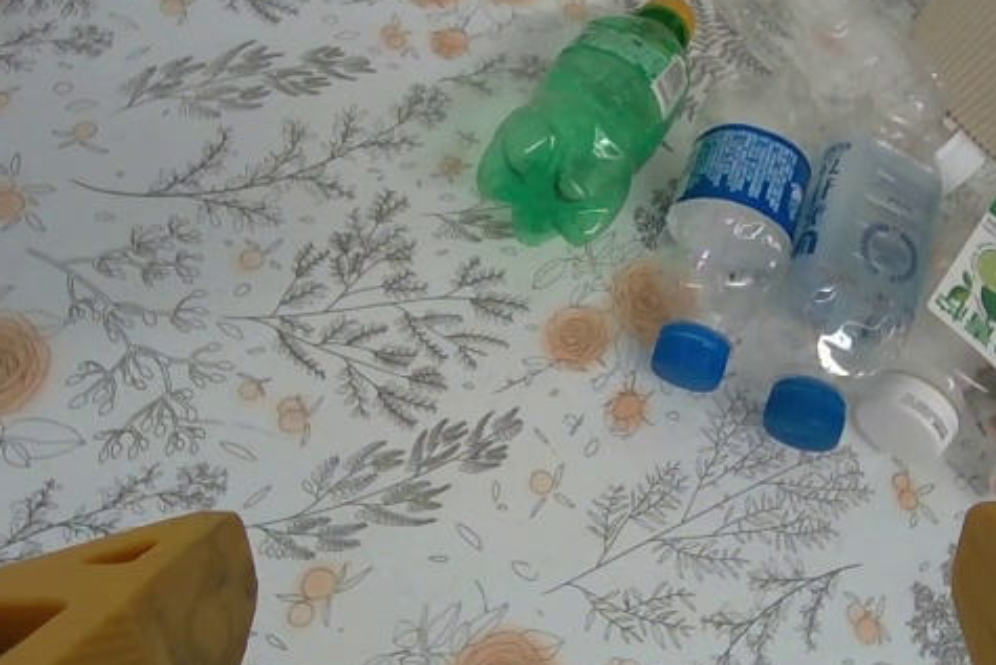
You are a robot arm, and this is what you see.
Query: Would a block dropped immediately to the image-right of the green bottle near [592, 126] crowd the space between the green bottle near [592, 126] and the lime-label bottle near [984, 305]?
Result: yes
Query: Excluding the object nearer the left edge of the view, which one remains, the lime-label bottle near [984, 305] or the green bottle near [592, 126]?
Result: the lime-label bottle
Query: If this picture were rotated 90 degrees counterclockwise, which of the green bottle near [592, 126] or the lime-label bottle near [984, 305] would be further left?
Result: the green bottle
